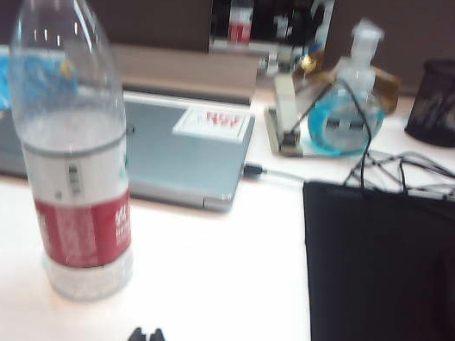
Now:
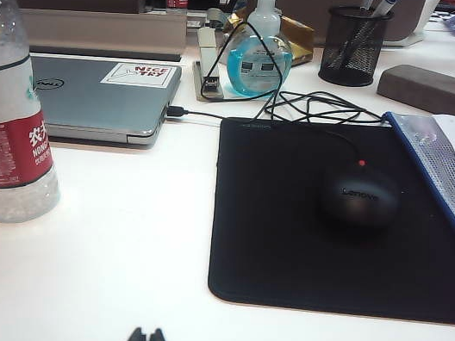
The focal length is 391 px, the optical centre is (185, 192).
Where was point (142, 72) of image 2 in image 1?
[214, 120]
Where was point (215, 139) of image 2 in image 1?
[298, 204]
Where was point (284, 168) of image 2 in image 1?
[386, 254]
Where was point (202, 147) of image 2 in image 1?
[285, 217]
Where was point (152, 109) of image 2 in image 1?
[230, 169]
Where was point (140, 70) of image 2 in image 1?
[212, 117]
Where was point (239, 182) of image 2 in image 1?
[335, 271]
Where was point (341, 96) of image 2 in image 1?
[437, 160]
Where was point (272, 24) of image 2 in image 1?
[366, 81]
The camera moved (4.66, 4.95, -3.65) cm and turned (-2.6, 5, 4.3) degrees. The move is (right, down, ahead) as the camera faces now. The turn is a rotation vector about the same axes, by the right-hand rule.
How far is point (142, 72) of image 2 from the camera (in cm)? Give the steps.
In image 1: (214, 120)
Lens distortion: small
Corrected for the turn = (214, 120) rotated by (2.6, -5, -4.3) degrees = (174, 101)
Disparity in x = 174 - 142 = 32 px
Pixels from centre = 174 - 185 = -11 px
Depth = (focal length * move right - pixels from centre * move ahead) / disparity = (391 * 4.66 - (-11) * (-3.65)) / 32 = (1822.06 - 40.15) / 32 = 1781.91 / 32 = 55.7 cm
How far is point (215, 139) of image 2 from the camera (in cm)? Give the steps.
In image 1: (298, 204)
Lens distortion: small
Corrected for the turn = (298, 204) rotated by (2.6, -5, -4.3) degrees = (262, 179)
Disparity in x = 262 - 215 = 47 px
Pixels from centre = 262 - 185 = 77 px
Depth = (focal length * move right - pixels from centre * move ahead) / disparity = (391 * 4.66 - 77 * (-3.65)) / 47 = (1822.06 - (-281.05)) / 47 = 2103.11 / 47 = 44.7 cm
